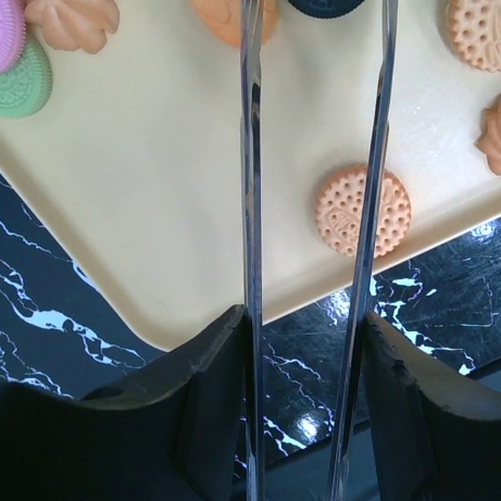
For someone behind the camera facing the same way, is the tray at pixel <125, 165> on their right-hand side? no
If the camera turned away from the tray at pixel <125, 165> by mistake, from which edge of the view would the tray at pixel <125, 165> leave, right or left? left
